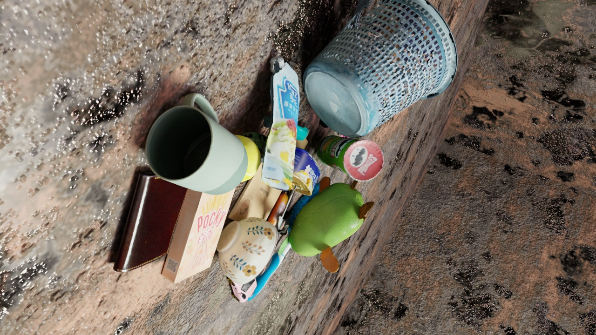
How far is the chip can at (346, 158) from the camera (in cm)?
83.0
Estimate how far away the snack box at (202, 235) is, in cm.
61.7
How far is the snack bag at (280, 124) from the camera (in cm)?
63.8
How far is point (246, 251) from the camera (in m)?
0.667
